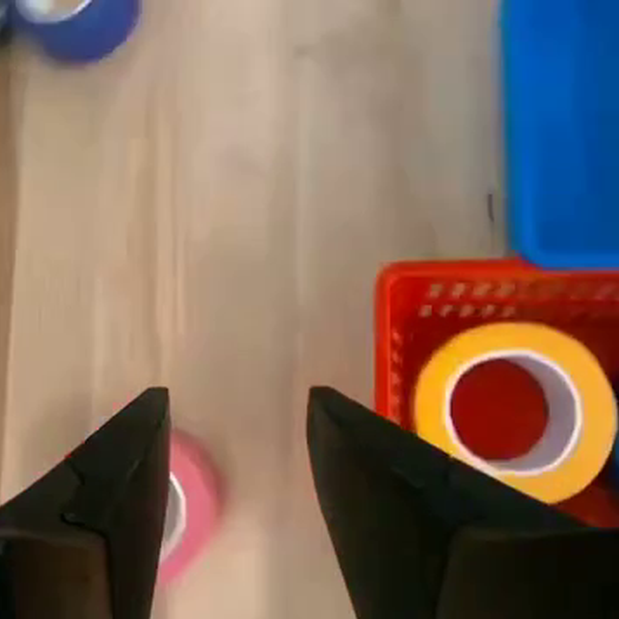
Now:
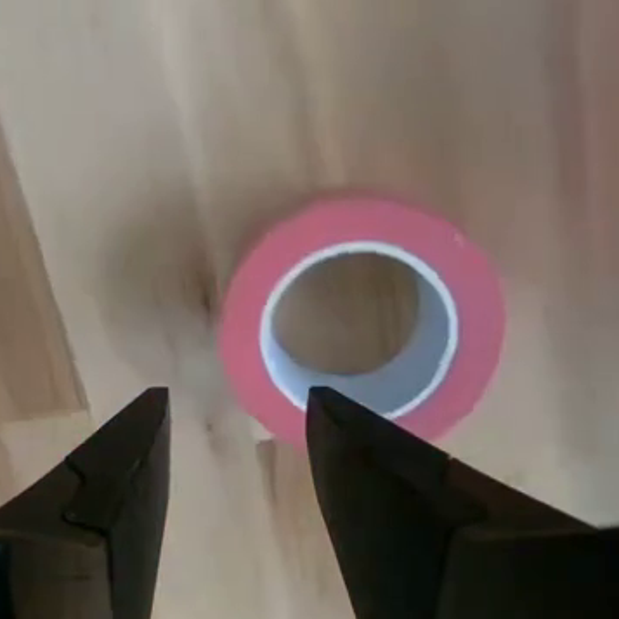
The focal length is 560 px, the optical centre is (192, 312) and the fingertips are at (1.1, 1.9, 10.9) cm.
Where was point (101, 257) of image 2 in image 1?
[30, 424]
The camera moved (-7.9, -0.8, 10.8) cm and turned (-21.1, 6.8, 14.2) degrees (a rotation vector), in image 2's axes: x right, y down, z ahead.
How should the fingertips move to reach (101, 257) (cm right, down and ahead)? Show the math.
In image 1: (30, 424)
Lens distortion: small
With the camera's turn undone = (30, 424) rotated by (21.1, -6.8, -14.2) degrees = (-33, 263)
Shift in x = -33 - 101 = -134 px
Pixels from centre = -33 - 192 = -225 px
Depth = (focal length * move right - pixels from centre * move ahead) / shift = (560 * (-7.9) - (-225) * 10.8) / (-134) = (-4424 - (-2430)) / (-134) = -1994 / (-134) = 14.9 cm
Right of the camera = (x - centre x) * depth / focal length = (101 - 192) * 14.9 / 560 = -2.4 cm
Down from the camera = (y - centre y) * depth / focal length = (257 - 312) * 14.9 / 560 = -1.5 cm
Offset = (right, down, depth) - fingertips = (-2.4, -1.5, 14.9) - (1.1, 1.9, 10.9) = (-3.5, -3.4, 4.0) cm
Would closing now pinch that exact spot? no
